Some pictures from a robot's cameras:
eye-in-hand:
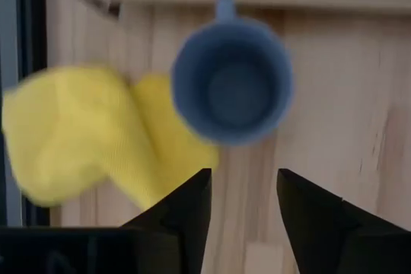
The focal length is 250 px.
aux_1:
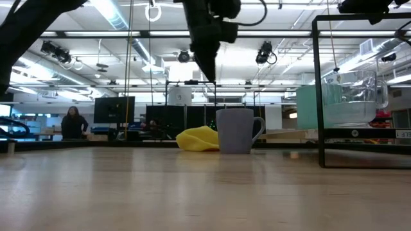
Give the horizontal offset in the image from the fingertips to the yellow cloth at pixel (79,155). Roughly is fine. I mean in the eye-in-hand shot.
0.14 m left.
